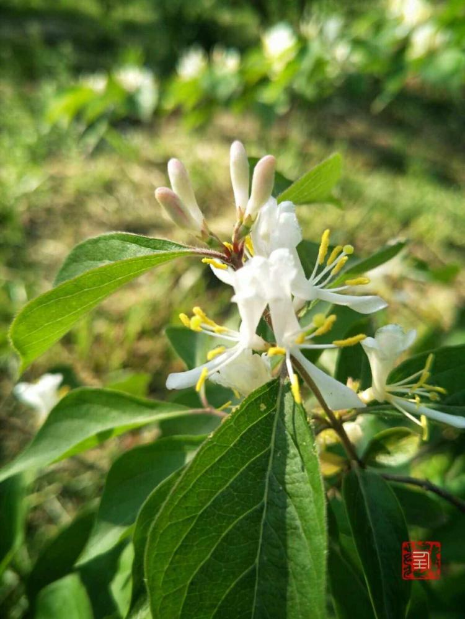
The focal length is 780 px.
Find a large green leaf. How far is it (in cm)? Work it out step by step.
Location: (86, 286)
Opposite edges: (12, 342), (162, 240)
Size in the image = √((162 − 12)² + (342 − 240)²) = 181 px
True size ≈ 3.2 cm
Distance from the camera = focal length × true size ÷ size in the image = 780 × 3.2 ÷ 181 = 13.8 cm
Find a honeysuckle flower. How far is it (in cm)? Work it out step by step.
Location: (219, 351)
Opposite edges: (167, 387), (261, 310)
Size in the image = √((261 − 167)² + (387 − 310)²) = 122 px
True size ≈ 2.2 cm
Distance from the camera = focal length × true size ÷ size in the image = 780 × 2.2 ÷ 122 = 14.1 cm
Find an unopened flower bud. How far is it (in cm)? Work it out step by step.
Location: (239, 174)
Opposite edges: (237, 140), (242, 210)
Size in the image = √((242 − 237)² + (210 − 140)²) = 70 px
True size ≈ 1.3 cm
Distance from the camera = focal length × true size ÷ size in the image = 780 × 1.3 ÷ 70 = 14.5 cm
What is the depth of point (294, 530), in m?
0.13
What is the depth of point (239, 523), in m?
0.13
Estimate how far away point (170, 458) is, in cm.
16.7
